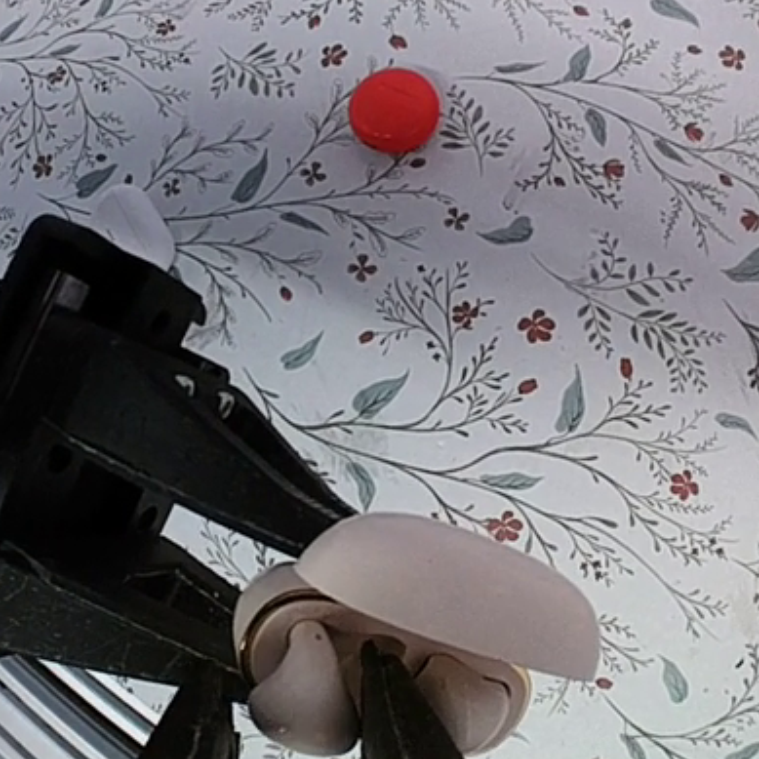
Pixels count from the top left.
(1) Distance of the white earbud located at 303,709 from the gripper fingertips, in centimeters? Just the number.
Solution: 0.8
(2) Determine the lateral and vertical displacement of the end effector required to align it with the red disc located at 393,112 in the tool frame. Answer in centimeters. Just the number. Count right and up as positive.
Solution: (+5.6, +5.5)
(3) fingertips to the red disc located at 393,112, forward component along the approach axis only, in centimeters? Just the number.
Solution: 28.7
